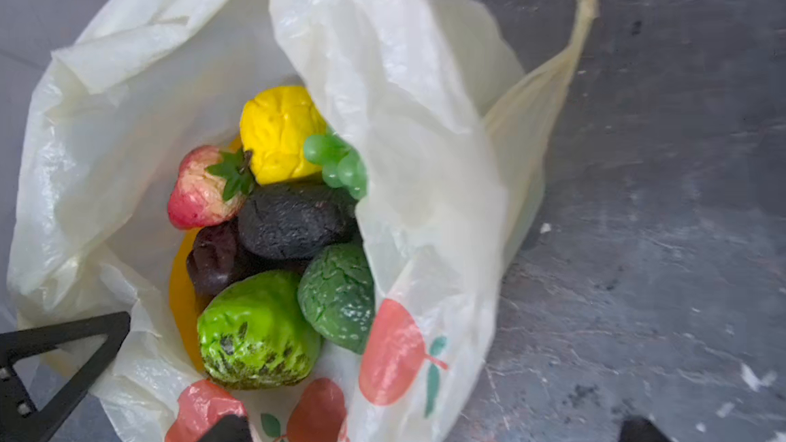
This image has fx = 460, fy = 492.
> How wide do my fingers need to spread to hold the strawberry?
roughly 4.6 cm
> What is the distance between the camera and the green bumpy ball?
roughly 26.5 cm
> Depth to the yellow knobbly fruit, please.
roughly 29.5 cm
